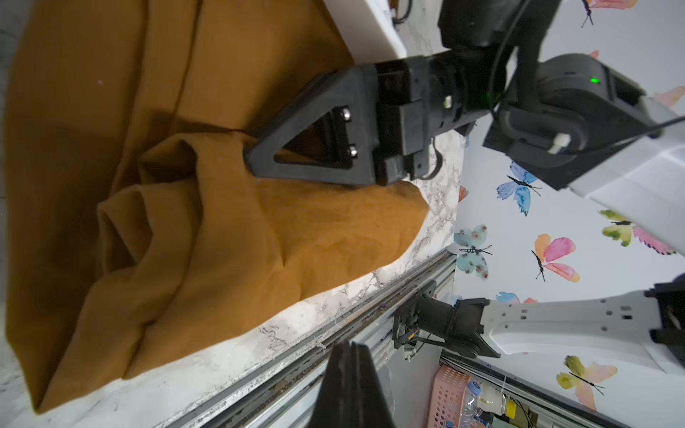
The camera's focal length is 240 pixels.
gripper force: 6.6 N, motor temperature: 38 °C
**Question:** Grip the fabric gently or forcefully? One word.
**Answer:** Gently

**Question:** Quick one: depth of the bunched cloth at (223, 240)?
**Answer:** The depth is 4.5 inches.

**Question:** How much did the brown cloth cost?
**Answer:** The photo can't tell me what the cloth cost.

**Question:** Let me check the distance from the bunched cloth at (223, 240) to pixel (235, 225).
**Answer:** About 0.4 inches apart.

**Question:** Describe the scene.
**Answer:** A robot arm with a dark gripper is at a piece of brown fabric lying on a white marble-patterned surface. Another white and black arm section is visible nearby, and colourful butterflies decorate the pale wall. A pink basket and some other items sit beyond the metal rails at the edge of the surface.

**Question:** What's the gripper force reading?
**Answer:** 6.6 N

